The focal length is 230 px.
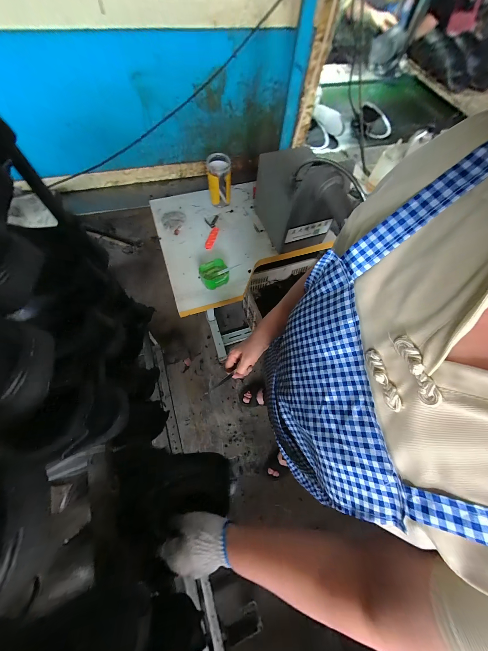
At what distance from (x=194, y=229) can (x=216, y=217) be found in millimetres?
113

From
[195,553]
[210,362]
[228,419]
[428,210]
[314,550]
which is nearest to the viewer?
[428,210]

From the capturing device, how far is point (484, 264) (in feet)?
0.480

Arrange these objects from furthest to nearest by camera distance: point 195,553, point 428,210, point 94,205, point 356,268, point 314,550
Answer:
point 94,205 > point 195,553 > point 314,550 > point 356,268 > point 428,210

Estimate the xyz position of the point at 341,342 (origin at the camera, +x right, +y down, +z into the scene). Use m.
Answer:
(0.098, 0.017, 0.228)

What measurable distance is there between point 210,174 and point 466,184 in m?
0.888

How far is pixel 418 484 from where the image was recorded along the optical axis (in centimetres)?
17.3

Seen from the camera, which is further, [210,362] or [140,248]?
[140,248]

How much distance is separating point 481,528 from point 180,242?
95.9 cm

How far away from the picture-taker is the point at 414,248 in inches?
7.38

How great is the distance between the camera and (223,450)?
4.210 feet

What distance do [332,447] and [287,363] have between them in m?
0.106

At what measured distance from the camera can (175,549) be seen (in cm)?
35.9

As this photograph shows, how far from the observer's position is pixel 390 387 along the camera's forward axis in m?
0.188

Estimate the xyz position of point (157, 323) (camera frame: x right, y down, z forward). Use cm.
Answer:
(-59.1, -1.4, 154.4)

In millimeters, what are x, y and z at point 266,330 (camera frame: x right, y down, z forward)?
(51, 11, 504)

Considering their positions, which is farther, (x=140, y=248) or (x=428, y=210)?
(x=140, y=248)

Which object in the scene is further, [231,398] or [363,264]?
[231,398]

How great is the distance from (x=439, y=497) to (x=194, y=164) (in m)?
1.337

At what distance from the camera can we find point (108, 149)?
1.169 m

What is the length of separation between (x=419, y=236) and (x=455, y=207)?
0.086 feet

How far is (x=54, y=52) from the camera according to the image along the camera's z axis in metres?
0.768

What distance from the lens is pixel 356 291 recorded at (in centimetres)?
21.8
